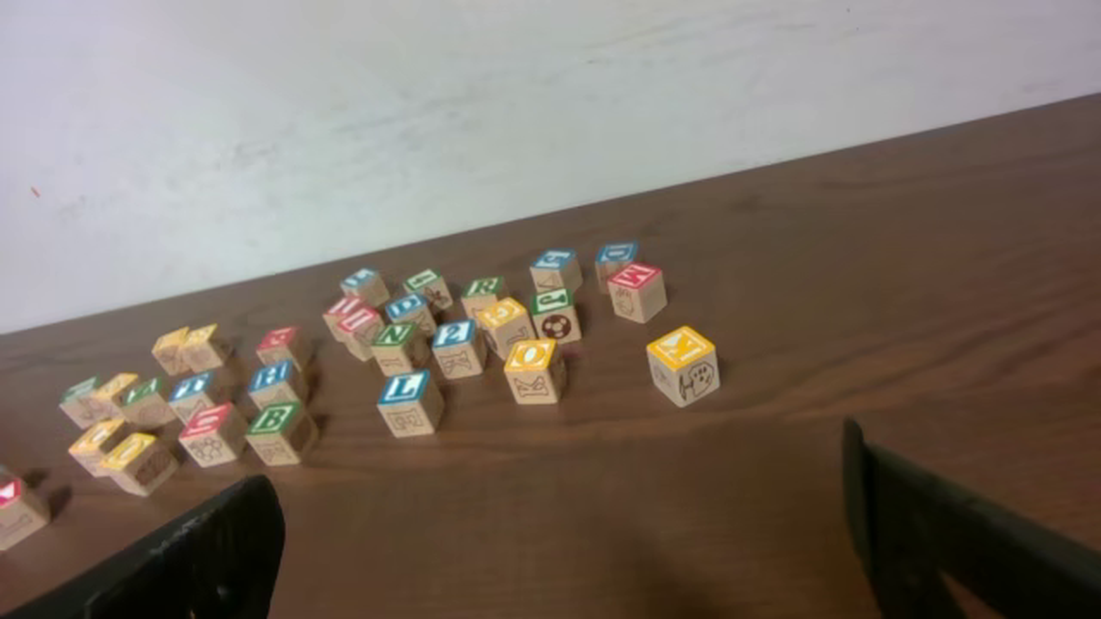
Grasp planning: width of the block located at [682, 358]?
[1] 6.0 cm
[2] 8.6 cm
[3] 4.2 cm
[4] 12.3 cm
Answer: 3
